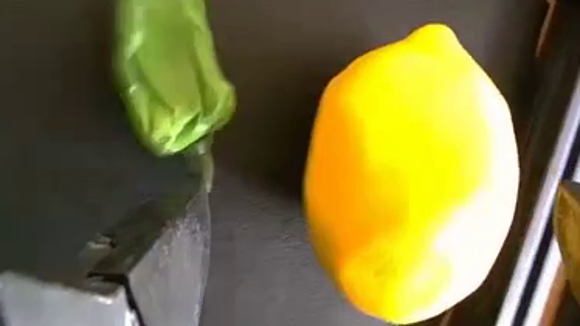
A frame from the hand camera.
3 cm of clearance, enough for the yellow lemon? no
